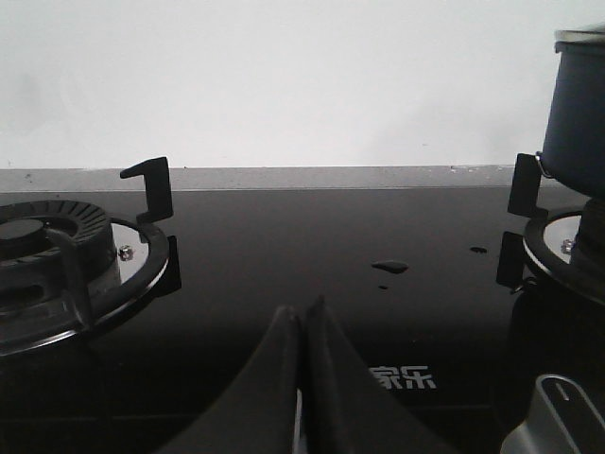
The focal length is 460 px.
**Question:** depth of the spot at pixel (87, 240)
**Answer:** 288 mm

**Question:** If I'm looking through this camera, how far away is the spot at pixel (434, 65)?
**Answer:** 528 mm

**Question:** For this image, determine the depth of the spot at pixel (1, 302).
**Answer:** 259 mm

